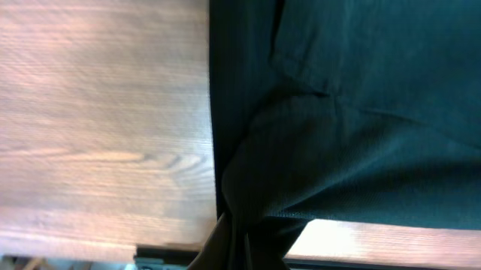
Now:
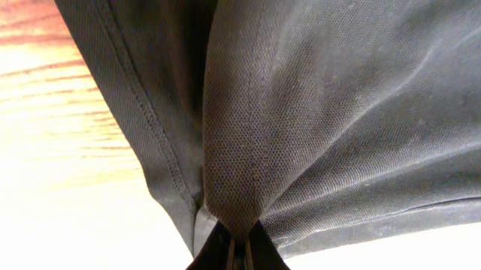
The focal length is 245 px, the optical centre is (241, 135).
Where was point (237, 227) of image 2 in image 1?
on the gripper
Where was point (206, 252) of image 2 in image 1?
on the gripper
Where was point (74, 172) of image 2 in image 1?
[190, 82]
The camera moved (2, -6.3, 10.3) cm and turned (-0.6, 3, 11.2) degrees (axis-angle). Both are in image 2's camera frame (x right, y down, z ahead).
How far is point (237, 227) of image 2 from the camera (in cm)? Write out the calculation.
Match in image 1: it moves with the camera, so can't triangulate
Depth ≈ 8.0 cm
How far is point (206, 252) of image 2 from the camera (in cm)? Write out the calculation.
Match in image 1: it moves with the camera, so can't triangulate
Depth ≈ 6.1 cm
